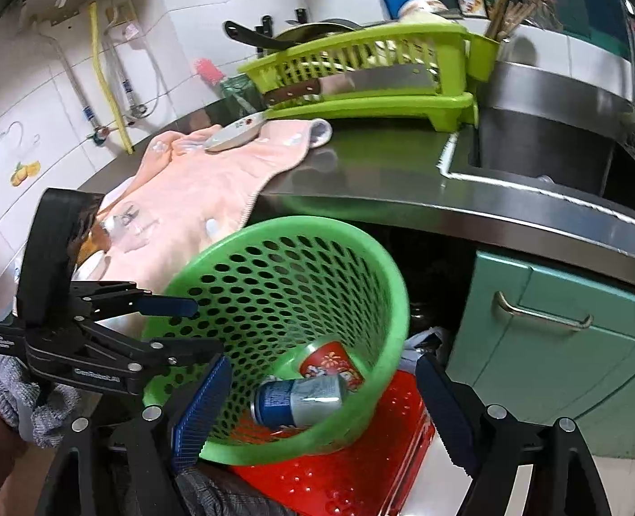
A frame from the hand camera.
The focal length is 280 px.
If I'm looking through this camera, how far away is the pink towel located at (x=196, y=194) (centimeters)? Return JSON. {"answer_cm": 39.4}
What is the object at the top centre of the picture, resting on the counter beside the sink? It is a lime green plastic dish rack.
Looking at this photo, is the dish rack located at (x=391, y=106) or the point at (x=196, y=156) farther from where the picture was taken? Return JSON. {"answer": "point at (x=196, y=156)"}
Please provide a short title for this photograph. Robot Grippers in a Kitchen
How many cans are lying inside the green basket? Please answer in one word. One
